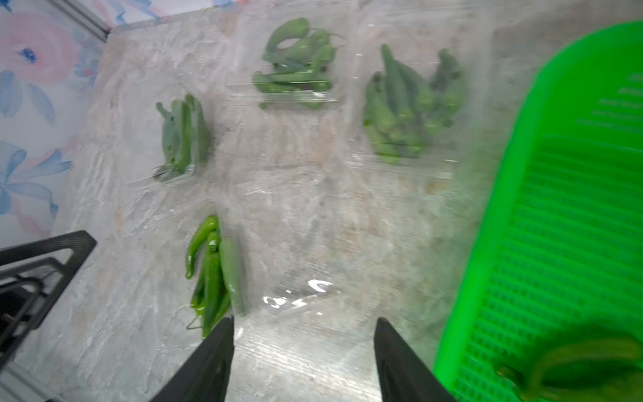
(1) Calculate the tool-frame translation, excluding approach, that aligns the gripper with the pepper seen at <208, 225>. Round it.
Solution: 6 inches left, 4 inches down
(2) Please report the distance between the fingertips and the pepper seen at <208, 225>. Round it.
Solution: 11 inches
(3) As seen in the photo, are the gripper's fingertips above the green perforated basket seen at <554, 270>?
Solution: no
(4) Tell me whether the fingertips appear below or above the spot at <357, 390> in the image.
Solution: above
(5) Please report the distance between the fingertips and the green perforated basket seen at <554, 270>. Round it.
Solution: 11 inches
